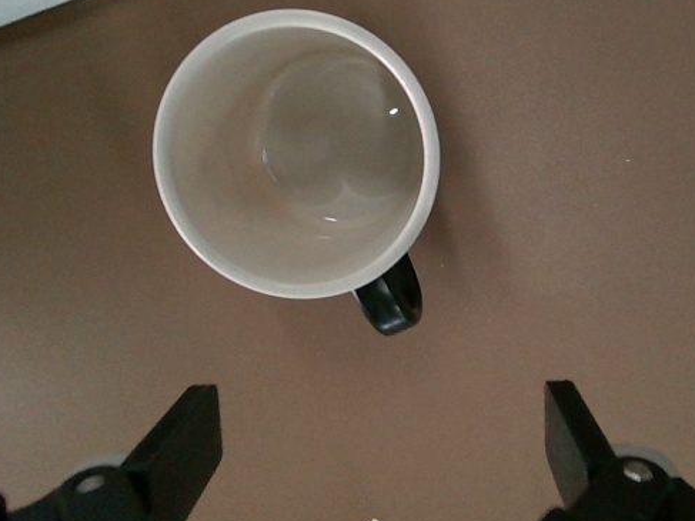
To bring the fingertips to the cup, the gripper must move 1.8 inches to the left, 2.9 inches up and 4.4 inches forward.
